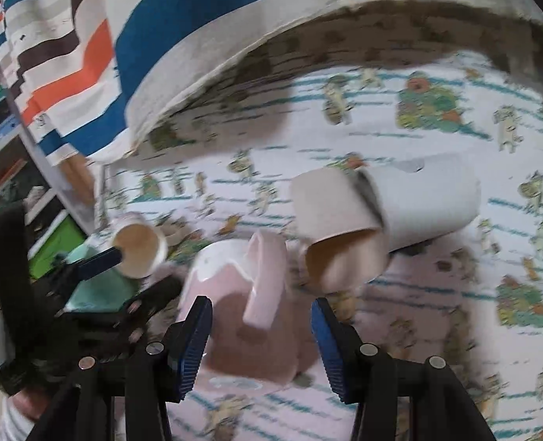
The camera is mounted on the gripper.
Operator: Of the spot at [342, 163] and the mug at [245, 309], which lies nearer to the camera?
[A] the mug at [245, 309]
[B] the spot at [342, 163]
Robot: [A]
